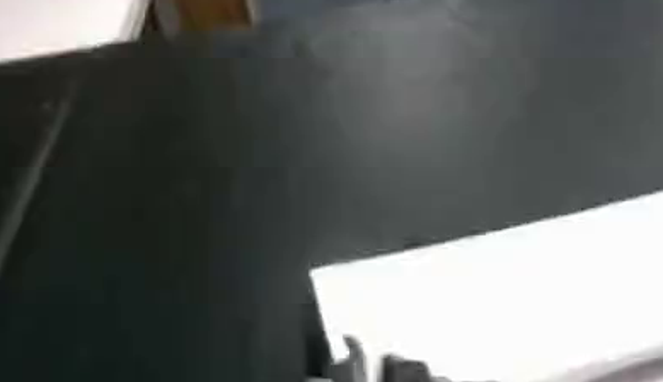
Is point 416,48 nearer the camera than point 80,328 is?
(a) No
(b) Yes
a
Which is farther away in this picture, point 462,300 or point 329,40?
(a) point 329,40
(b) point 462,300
a
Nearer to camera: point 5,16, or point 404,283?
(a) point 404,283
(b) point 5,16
a
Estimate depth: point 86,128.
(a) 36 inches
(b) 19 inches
b
